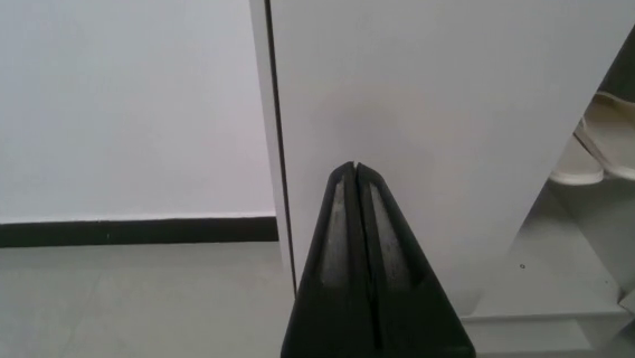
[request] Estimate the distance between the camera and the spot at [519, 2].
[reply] 22.2 cm
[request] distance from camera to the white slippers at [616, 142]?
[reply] 42.0 cm
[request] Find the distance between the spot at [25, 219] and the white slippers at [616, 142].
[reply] 96.7 cm
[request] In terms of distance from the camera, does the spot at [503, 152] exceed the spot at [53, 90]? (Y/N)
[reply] N
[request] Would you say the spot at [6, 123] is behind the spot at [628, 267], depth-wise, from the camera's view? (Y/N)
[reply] Y
